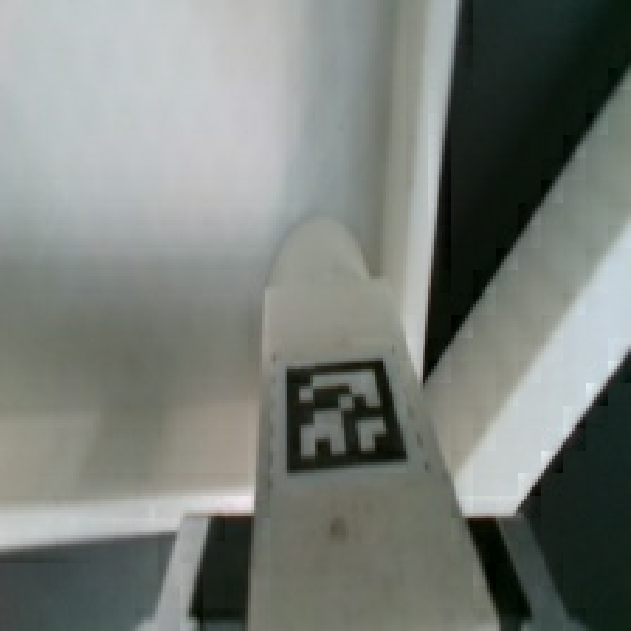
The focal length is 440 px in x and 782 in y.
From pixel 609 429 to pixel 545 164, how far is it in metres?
0.073

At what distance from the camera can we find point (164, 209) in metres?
0.134

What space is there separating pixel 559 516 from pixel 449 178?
0.099m

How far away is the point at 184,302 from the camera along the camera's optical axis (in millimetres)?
142

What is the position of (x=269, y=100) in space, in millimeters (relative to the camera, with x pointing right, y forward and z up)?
(-15, 129, 34)

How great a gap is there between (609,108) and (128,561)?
0.185 meters

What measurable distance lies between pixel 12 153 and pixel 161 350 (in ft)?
0.169

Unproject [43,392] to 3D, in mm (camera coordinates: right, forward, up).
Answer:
(-90, 145, -15)

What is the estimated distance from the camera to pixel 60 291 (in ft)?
0.449

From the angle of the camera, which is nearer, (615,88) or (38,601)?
(615,88)

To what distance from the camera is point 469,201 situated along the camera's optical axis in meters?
0.144

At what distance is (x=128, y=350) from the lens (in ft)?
0.472

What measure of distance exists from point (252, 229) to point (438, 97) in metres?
0.059

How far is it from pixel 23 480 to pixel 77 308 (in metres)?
0.037

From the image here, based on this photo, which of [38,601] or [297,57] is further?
[38,601]

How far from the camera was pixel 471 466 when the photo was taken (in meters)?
0.134

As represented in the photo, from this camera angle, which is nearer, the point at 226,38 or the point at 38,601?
the point at 226,38

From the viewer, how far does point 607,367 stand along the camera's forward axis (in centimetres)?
13.0

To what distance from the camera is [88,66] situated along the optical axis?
12.2 centimetres

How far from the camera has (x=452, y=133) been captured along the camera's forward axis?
137 mm

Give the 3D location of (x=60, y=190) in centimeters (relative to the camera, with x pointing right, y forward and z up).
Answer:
(-7.5, 12.9, 2.0)

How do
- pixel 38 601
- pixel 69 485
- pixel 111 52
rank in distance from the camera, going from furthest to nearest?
pixel 38 601 → pixel 69 485 → pixel 111 52

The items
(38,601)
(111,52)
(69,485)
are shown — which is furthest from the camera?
(38,601)
